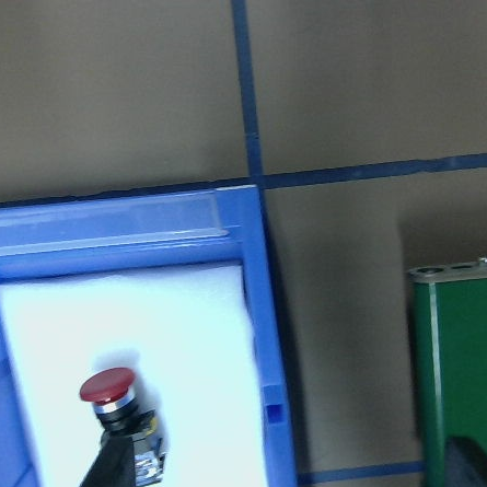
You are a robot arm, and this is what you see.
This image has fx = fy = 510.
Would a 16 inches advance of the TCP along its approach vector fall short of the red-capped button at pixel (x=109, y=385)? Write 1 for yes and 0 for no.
0

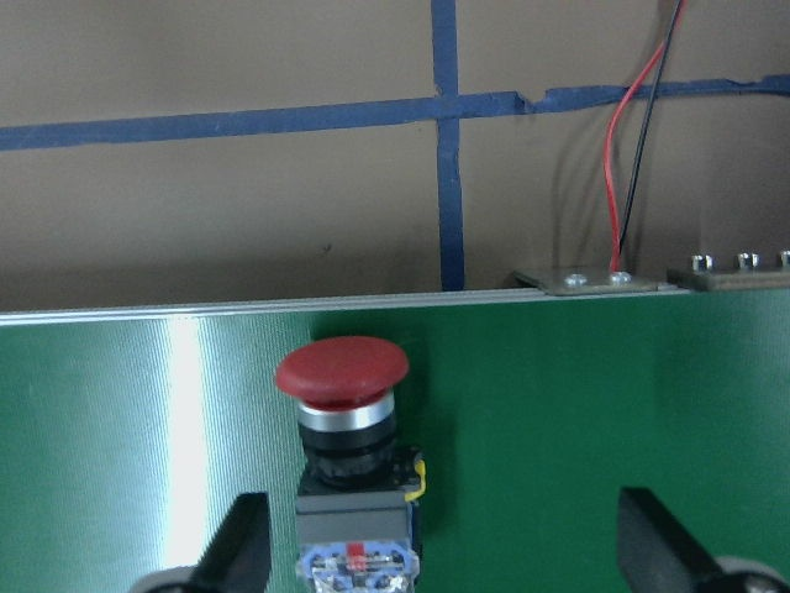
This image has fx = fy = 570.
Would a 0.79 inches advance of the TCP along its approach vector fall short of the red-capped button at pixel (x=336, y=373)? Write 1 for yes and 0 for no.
0

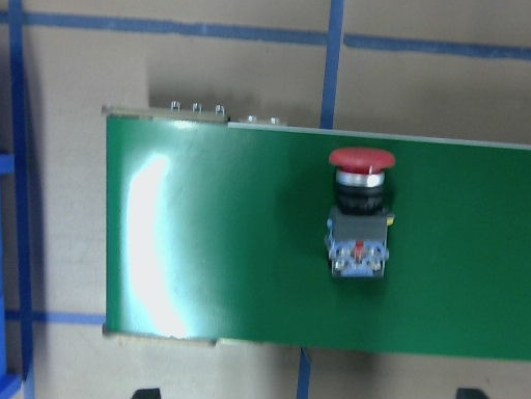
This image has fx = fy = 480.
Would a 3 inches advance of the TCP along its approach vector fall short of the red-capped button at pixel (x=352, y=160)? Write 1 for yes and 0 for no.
1

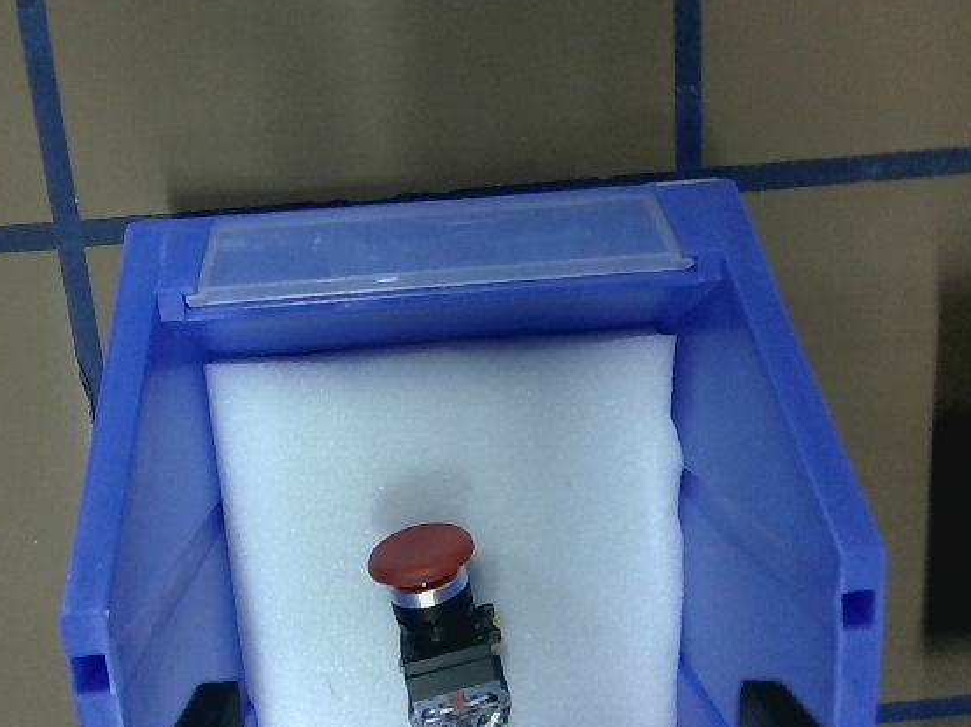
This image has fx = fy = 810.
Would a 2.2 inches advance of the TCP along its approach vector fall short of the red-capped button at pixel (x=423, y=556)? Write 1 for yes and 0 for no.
1

